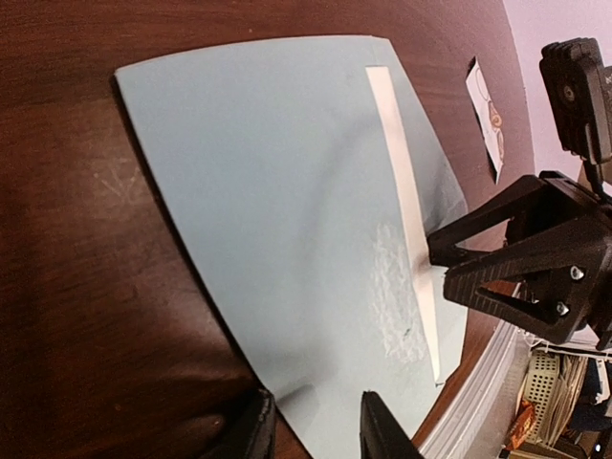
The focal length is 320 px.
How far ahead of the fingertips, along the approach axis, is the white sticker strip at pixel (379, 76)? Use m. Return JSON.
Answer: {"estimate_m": 0.087}
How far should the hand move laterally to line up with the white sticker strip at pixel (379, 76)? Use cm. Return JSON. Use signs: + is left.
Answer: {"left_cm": -2.7}
